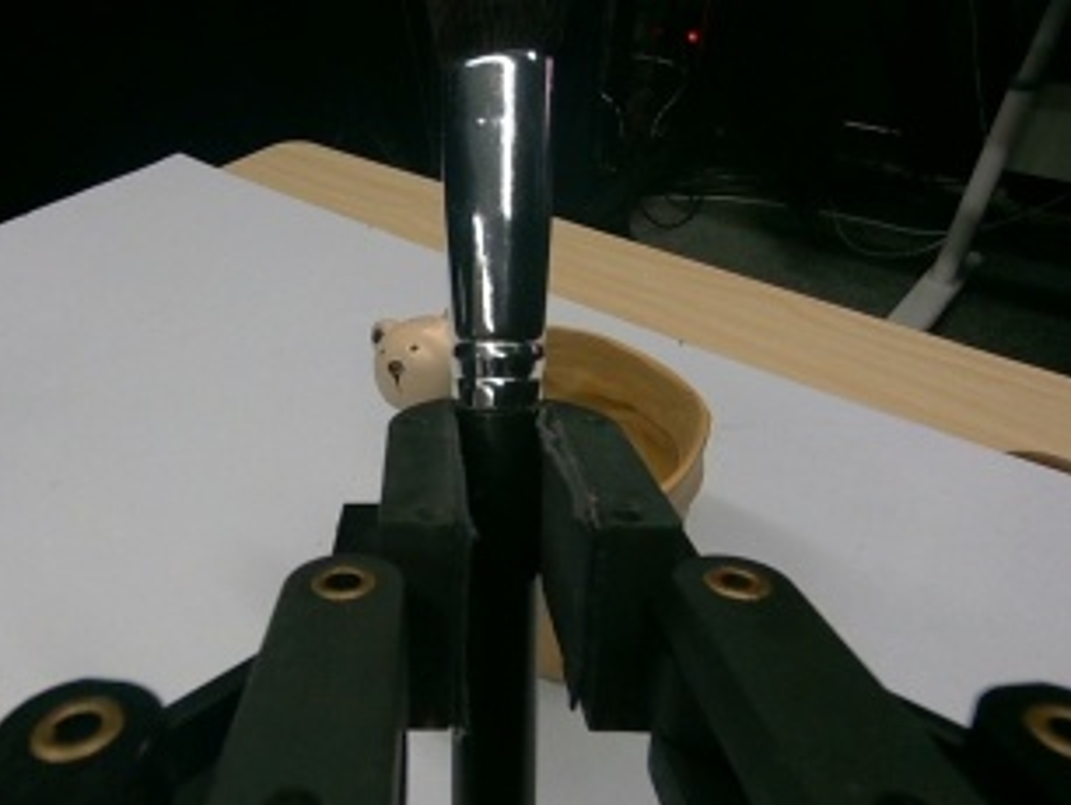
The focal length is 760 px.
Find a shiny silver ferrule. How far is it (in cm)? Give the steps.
Position in the image: (498, 169)
Endpoints: (498, 54), (498, 407)
Span in pixels = 407 − 54 = 353 px
True span ≈ 3.9 cm
Distance = focal length × true span ÷ span in pixels = 760 × 3.9 ÷ 353 = 8.4 cm
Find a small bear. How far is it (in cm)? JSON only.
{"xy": [414, 341], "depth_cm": 18.2}
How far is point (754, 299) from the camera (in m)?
0.400
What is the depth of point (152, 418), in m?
0.330
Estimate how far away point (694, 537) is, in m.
0.259
